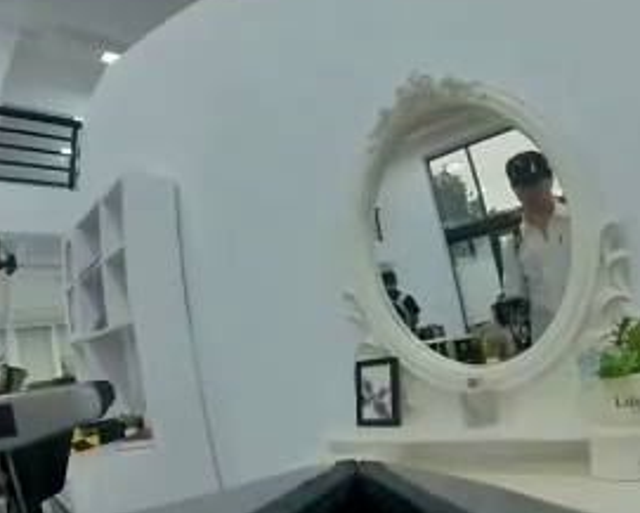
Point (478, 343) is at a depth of 703 millimetres.
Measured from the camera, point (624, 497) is 340 millimetres away.
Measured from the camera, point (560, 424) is 491 millimetres away.
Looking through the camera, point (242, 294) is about 1288 millimetres away.
